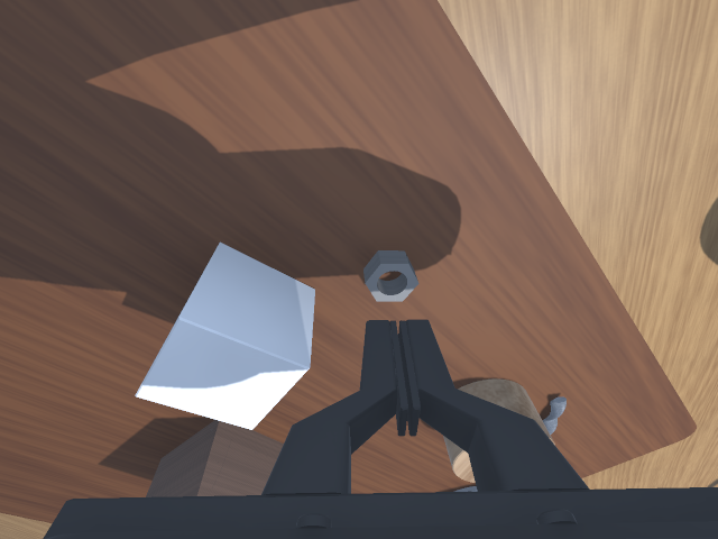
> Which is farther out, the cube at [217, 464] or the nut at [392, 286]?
cube
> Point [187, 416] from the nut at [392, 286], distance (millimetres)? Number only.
123
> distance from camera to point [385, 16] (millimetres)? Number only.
78
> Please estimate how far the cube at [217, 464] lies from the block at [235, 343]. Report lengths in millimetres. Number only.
98
